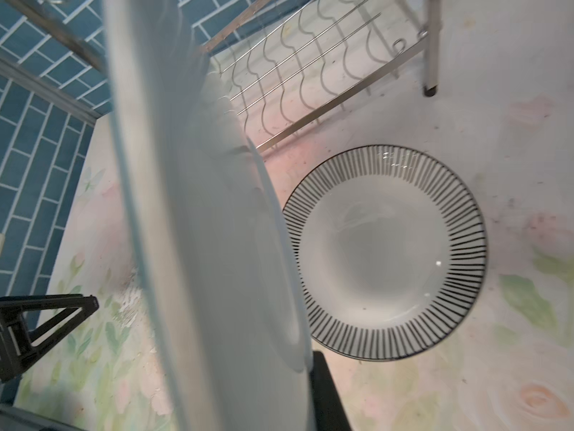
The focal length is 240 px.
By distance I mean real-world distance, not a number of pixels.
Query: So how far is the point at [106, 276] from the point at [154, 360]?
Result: approx. 0.223 metres
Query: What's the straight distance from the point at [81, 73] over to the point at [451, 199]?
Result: approx. 0.889 metres
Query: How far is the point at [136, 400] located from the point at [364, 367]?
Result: approx. 0.365 metres
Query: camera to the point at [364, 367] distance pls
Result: approx. 0.254 metres
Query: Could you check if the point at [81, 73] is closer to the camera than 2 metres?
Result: yes
